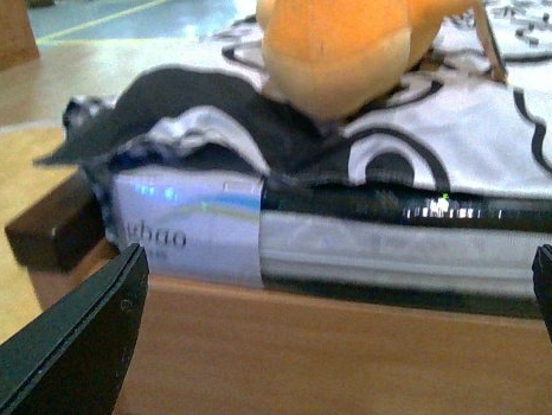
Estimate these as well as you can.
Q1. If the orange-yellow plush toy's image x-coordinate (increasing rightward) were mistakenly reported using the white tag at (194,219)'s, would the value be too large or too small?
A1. Too small.

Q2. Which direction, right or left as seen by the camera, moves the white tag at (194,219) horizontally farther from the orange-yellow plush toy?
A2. Left.

